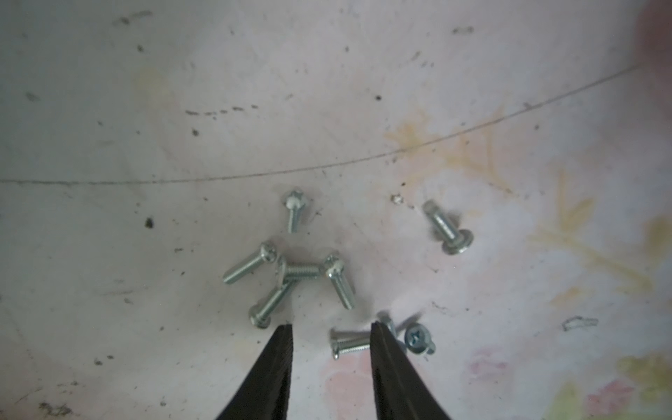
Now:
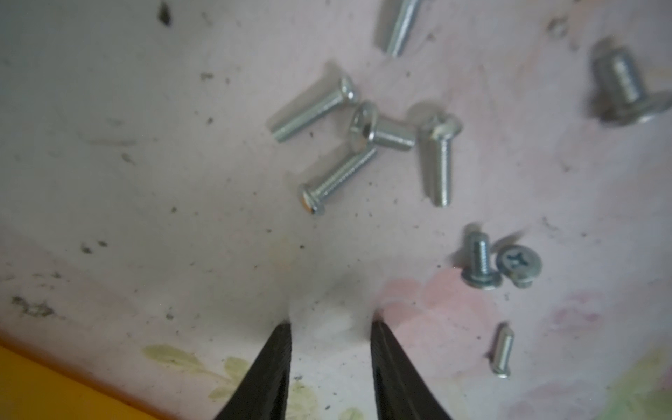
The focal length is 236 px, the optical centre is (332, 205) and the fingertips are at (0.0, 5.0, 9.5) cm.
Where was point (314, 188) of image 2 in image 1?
[257, 312]
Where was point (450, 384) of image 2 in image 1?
out of view
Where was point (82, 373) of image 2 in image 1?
out of view
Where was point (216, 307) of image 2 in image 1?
[199, 392]
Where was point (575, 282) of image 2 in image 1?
[476, 342]
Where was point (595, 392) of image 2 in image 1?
out of view
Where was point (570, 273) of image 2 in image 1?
[469, 336]
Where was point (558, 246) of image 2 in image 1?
[451, 319]
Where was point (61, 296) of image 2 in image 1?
[77, 398]
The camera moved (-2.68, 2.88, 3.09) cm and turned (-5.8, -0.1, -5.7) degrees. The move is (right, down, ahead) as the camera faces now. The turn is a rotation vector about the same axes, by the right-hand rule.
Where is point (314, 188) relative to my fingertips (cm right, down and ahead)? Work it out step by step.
Match in image 1: (257, 312)
Lens distortion: small, but non-square pixels can throw off triangulation
Depth by eye ≈ 6.7 cm
Right of the camera = (x − centre x) × depth ÷ focal length = (314 − 332) × 6.7 ÷ 236 = -0.5 cm
Down from the camera = (y − centre y) × depth ÷ focal length = (188 − 205) × 6.7 ÷ 236 = -0.5 cm
From the fingertips = (right, down, depth) − fingertips = (-0.5, -0.5, 6.7) − (0.0, 5.0, 9.5) = (-0.5, -5.5, -2.8) cm
Would closing now pinch that exact spot? no
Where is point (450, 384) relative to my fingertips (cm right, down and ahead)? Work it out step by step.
Match in image 1: out of view, so can't triangulate
Depth by eye ≈ 11.4 cm
Right of the camera ≈ 5.7 cm
Down from the camera ≈ 8.1 cm
From the fingertips = (right, down, depth) − fingertips = (5.7, 8.1, 11.4) − (0.0, 5.0, 9.5) = (5.7, 3.1, 1.9) cm
Would closing now pinch that exact spot? no
